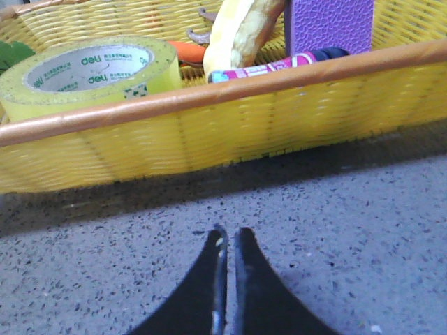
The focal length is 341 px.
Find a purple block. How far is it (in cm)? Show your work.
Position in the image: (328, 23)
Edges: (291, 27), (372, 27)
Size in pixels = 372 − 291 = 81 px
Physical size ≈ 6.4 cm
Distance = focal length × physical size / size in pixels = 341 × 6.4 / 81 = 26.9 cm
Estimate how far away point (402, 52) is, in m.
0.148
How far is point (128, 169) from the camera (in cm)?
18.4
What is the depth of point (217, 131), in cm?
16.7
